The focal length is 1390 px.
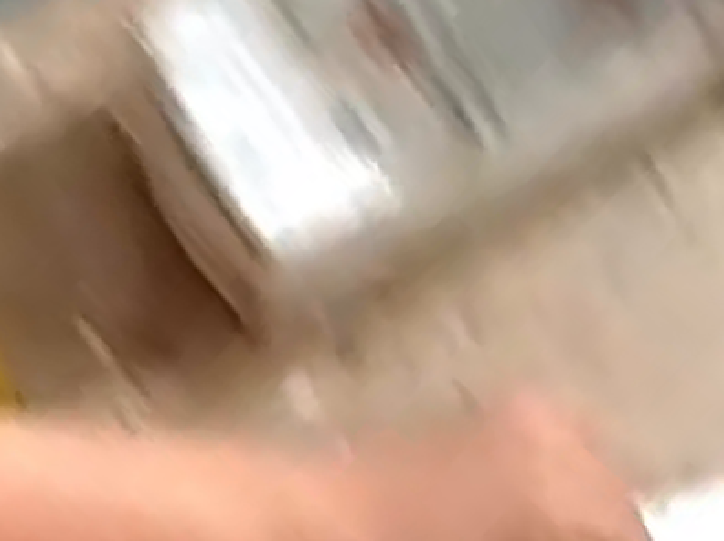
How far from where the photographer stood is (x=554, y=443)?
17.58 inches

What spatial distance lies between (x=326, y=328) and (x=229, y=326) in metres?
0.041

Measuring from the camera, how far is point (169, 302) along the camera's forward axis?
0.569 m

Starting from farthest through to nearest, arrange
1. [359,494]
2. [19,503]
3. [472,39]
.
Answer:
[472,39]
[359,494]
[19,503]

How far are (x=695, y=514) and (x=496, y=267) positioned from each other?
130 mm

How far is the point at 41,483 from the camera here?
1.195 feet

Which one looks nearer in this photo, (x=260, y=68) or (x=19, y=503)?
(x=19, y=503)

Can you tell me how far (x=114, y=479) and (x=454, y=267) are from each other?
252mm

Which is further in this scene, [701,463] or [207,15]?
[701,463]

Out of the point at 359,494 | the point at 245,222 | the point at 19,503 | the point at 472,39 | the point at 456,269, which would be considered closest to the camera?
the point at 19,503

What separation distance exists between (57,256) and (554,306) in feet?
0.693

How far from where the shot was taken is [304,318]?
1.896 ft

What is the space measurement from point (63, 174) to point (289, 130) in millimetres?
125

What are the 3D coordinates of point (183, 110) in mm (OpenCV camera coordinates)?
(-64, -57, 501)

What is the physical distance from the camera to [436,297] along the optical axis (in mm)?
590

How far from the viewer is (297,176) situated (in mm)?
493

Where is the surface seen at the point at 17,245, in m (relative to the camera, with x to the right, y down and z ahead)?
(-0.145, -0.011, 0.576)

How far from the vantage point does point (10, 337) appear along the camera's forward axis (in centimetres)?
57.1

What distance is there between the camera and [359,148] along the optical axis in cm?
51.1

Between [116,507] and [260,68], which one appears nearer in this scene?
[116,507]

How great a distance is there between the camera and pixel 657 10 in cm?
53.8

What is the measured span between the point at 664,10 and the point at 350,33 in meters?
0.120

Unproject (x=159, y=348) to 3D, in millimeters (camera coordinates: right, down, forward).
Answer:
(-83, 32, 567)
